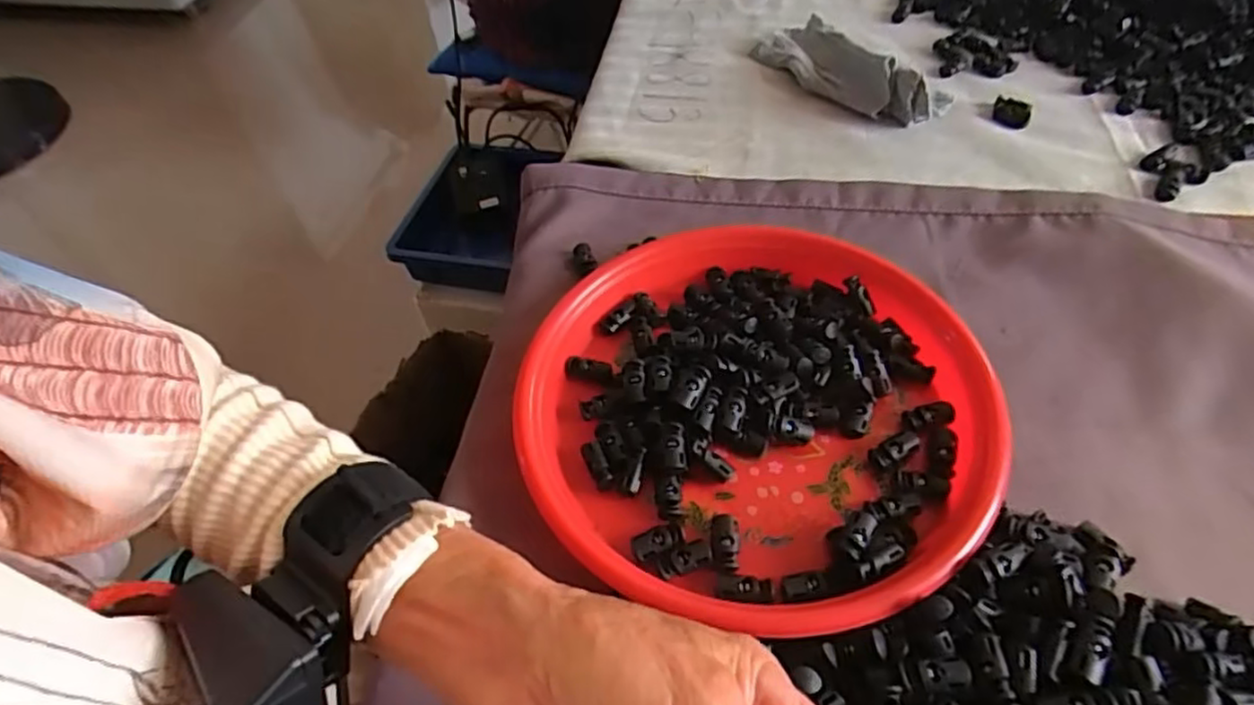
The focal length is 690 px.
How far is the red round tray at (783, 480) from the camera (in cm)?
39.0
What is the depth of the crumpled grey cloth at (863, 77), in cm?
59.4
